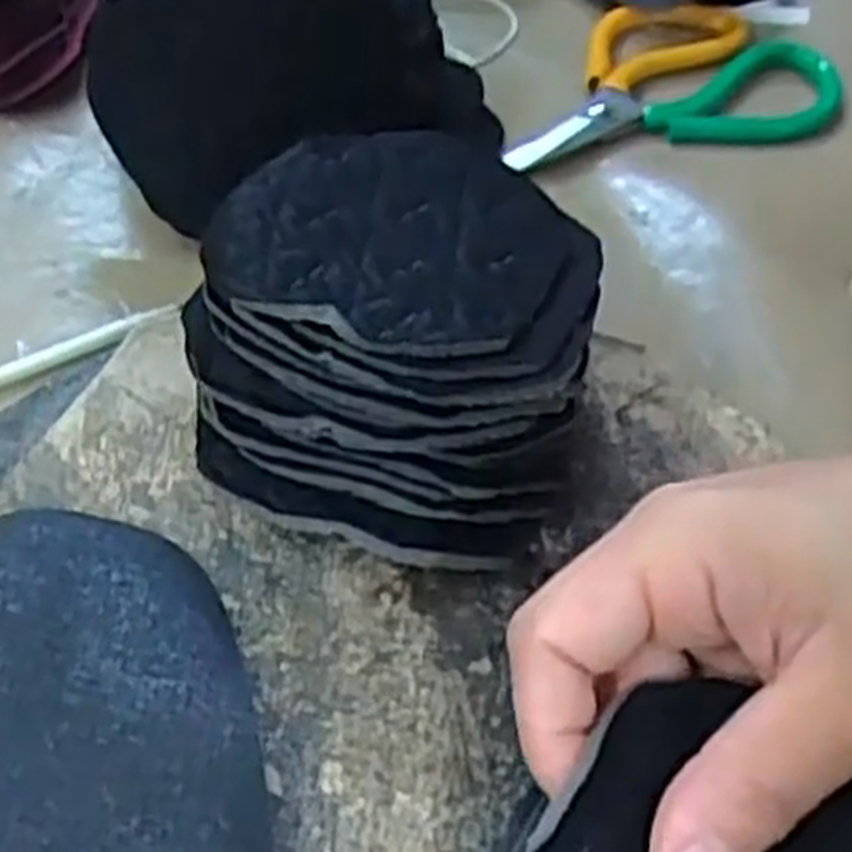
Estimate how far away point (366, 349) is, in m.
0.299
